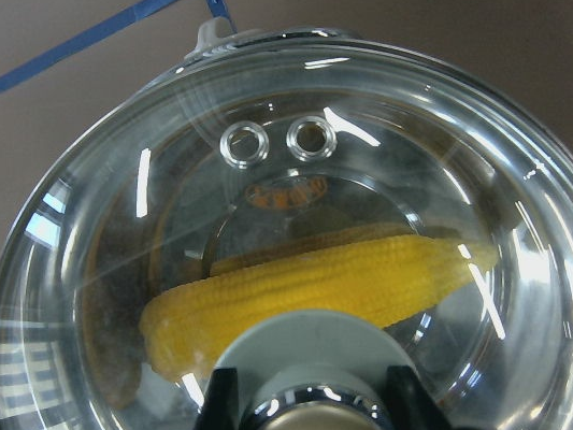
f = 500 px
My fingers reach the lid once I move 6.1cm right, 4.9cm up and 8.2cm forward.
The corn @ (385, 280) is at a depth of 23.3cm.
Taken left-right from the claw, the corn @ (385, 280) is located 4.0cm right.
Going by the hand-eye camera, the hand must shift toward the corn @ (385, 280) up.
